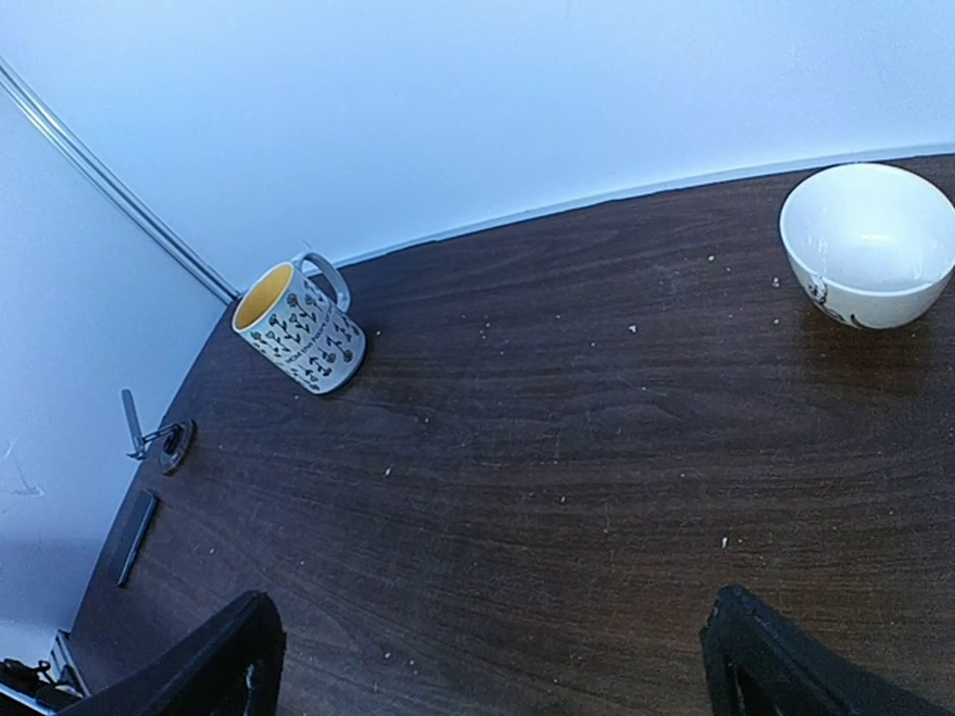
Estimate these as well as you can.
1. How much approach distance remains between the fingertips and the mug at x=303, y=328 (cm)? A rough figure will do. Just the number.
36
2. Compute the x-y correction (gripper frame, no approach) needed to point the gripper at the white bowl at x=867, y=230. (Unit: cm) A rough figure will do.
26 to the right and 6 up
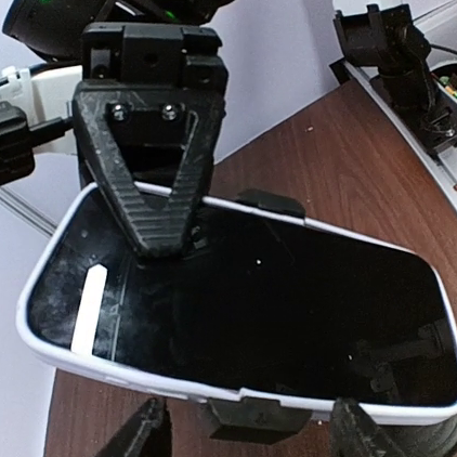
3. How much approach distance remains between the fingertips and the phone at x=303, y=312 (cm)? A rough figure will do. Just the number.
3
